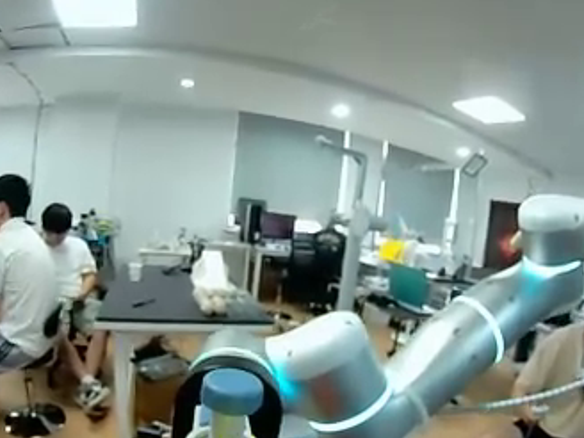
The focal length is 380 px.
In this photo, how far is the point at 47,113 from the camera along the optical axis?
4097mm

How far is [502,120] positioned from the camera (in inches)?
142.90

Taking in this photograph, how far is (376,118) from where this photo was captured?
4675mm

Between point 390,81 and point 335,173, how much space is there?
236.1cm

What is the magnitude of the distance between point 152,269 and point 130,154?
2837 mm

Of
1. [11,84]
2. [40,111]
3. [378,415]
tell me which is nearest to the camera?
[378,415]

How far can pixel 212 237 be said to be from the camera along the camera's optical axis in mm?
5030

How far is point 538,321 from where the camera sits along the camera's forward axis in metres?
0.44

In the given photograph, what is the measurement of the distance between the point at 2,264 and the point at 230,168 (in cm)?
393.2

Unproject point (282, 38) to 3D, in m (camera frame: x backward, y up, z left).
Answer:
(-2.928, 1.536, 0.032)

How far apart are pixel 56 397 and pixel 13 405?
0.29m

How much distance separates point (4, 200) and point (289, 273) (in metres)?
2.87

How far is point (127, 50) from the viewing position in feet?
9.64

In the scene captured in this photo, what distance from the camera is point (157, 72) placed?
136.63 inches

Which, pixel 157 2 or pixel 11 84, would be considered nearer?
pixel 157 2

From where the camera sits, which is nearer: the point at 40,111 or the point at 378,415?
the point at 378,415

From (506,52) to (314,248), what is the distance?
2.66 meters

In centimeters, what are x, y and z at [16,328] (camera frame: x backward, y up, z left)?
(-129.1, -42.0, 120.6)

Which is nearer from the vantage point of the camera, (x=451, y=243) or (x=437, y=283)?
(x=437, y=283)

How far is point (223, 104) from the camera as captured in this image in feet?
15.58

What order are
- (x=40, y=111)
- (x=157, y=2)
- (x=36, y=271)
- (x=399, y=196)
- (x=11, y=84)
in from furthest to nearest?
(x=399, y=196) > (x=40, y=111) > (x=11, y=84) > (x=157, y=2) > (x=36, y=271)

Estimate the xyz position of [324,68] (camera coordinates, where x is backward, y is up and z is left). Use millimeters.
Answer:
(-3544, 1507, -355)

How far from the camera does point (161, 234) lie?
4.71 metres
